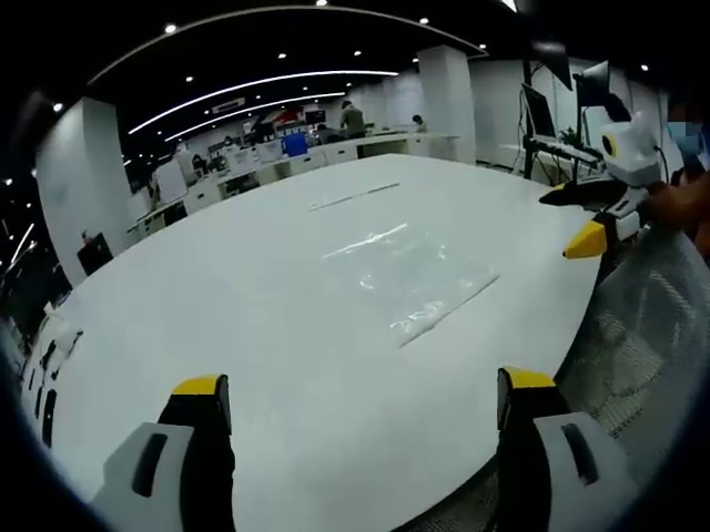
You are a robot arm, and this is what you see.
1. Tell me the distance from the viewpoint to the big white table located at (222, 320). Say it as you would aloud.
two hundred seventy-four millimetres
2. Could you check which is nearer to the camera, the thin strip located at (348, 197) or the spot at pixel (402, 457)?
the spot at pixel (402, 457)
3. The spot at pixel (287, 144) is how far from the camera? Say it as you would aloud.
two thousand two hundred seventy-one millimetres
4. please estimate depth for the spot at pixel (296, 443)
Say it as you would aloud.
one hundred forty-two millimetres
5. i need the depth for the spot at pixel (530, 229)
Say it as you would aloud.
three hundred seventy-one millimetres
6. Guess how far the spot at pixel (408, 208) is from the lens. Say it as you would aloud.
five hundred eight millimetres
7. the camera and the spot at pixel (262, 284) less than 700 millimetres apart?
yes
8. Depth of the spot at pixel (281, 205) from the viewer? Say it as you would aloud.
six hundred eighty millimetres
